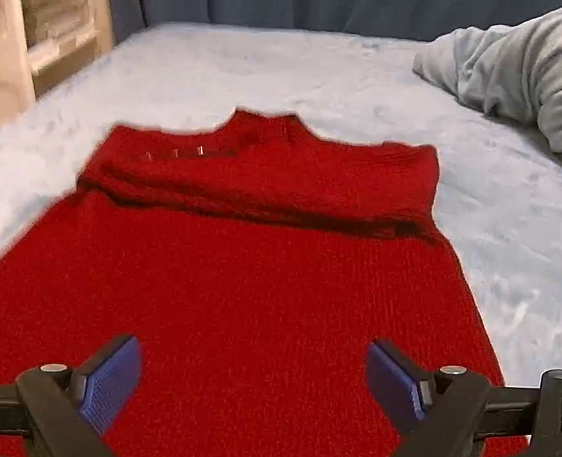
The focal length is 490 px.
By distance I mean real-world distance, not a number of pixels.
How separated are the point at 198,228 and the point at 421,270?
0.794ft

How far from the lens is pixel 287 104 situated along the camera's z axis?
35.36 inches

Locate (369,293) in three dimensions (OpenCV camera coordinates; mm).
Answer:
(84, 61, 456)

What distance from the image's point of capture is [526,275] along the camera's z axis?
498 mm

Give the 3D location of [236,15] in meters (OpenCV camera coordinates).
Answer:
(-0.136, -0.672, 1.441)

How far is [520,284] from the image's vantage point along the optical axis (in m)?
0.485

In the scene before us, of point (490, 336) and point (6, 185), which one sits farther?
point (6, 185)

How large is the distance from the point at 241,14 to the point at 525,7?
91.5cm

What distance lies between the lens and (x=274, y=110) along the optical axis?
87.0cm

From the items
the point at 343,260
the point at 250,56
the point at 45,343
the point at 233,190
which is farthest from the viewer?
the point at 250,56

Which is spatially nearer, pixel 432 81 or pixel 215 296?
pixel 215 296

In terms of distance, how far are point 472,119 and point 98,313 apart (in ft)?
2.568

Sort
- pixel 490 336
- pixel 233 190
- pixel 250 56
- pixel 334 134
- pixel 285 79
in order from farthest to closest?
pixel 250 56
pixel 285 79
pixel 334 134
pixel 233 190
pixel 490 336

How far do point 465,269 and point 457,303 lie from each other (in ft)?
0.244

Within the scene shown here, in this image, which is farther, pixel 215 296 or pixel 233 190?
pixel 233 190

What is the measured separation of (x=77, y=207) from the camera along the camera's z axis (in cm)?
55.3

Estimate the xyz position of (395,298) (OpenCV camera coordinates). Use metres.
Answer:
(0.109, 0.066, 0.452)

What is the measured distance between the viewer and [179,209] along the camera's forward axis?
1.827ft

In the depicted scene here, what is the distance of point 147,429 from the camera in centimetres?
32.6

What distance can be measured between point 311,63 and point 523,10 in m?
0.771

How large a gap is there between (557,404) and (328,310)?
363 millimetres

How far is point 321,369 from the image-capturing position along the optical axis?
1.246 feet

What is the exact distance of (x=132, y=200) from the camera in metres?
0.561
